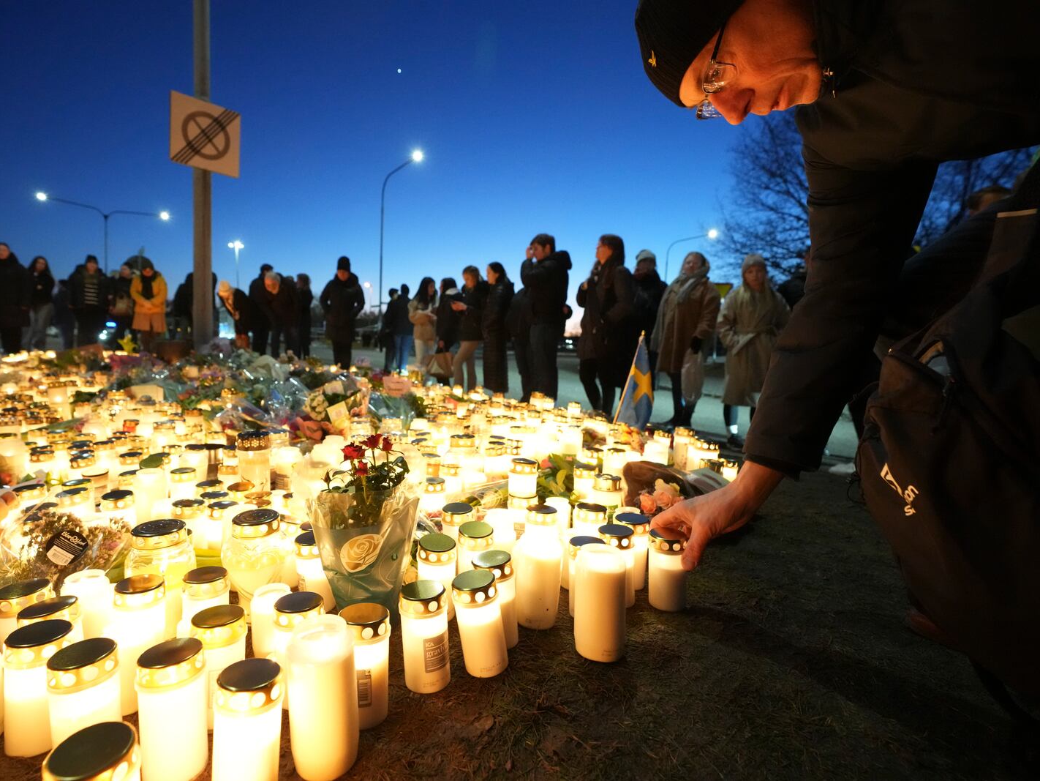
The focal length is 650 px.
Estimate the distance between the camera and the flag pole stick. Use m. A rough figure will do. 3.12 m
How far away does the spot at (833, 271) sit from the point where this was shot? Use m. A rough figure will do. 0.92 m
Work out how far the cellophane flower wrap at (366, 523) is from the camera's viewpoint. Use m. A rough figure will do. 1.01 m
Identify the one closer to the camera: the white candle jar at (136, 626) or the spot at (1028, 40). The spot at (1028, 40)
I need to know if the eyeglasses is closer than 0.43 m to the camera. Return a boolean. False
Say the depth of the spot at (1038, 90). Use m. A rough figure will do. 0.64 m
